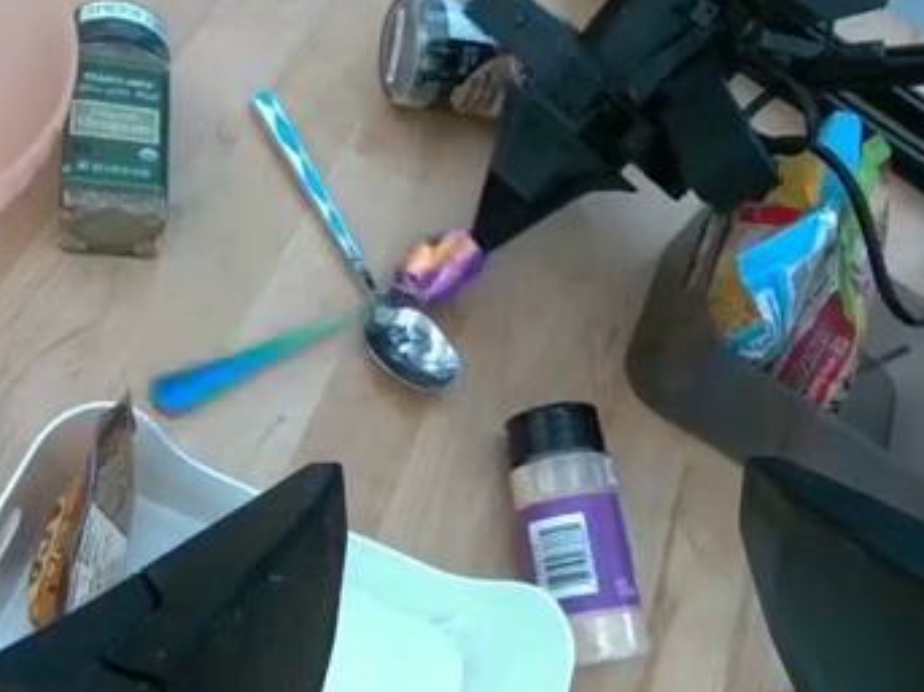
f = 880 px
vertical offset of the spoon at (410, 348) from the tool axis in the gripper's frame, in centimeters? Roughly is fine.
9 down
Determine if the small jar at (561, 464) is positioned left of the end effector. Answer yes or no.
No.
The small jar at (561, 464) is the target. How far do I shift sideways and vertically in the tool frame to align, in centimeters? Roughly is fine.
3 to the right, 13 down
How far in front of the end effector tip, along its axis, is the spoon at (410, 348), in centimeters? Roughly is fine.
28
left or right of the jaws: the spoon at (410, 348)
left
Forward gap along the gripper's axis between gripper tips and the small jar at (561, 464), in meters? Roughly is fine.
0.24
